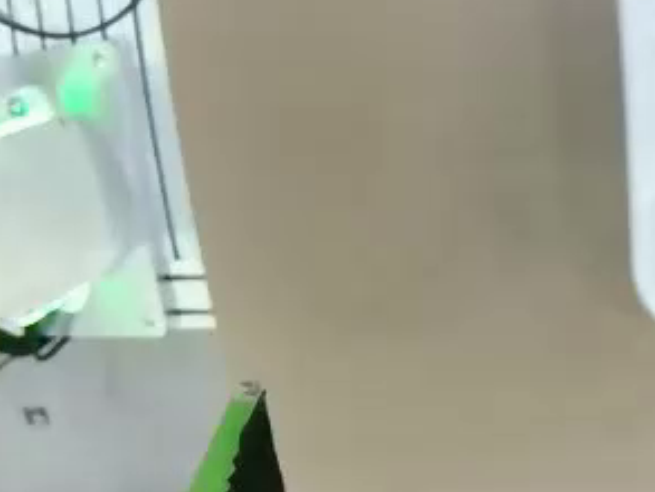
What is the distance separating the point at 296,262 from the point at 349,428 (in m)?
0.109

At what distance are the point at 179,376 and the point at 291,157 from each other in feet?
4.550

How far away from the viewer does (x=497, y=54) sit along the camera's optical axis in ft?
1.270

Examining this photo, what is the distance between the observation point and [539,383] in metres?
0.441

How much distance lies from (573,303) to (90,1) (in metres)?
0.430

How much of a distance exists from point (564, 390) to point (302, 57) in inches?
9.16

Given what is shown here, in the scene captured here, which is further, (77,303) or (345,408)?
(77,303)

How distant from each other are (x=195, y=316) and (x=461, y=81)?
0.366 metres

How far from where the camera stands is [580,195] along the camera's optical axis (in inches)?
15.68

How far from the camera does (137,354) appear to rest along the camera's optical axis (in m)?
1.758

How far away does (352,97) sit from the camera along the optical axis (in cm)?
41.5

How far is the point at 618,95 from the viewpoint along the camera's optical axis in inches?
14.80

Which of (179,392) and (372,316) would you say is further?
(179,392)

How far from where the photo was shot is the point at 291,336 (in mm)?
473

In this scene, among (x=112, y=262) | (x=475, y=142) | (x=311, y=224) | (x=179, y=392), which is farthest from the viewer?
(x=179, y=392)

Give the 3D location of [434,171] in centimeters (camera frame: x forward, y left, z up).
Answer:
(41.6, -5.5, 3.9)

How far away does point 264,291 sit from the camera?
1.535ft

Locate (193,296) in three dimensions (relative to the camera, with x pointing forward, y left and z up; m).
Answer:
(0.677, 0.113, -0.042)

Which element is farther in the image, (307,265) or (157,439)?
(157,439)

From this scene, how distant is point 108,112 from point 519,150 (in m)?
0.361

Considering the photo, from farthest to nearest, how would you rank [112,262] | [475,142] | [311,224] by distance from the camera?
[112,262] → [311,224] → [475,142]

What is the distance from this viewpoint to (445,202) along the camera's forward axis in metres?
0.420

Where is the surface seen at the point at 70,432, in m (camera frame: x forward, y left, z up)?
(1.895, 0.637, -0.455)
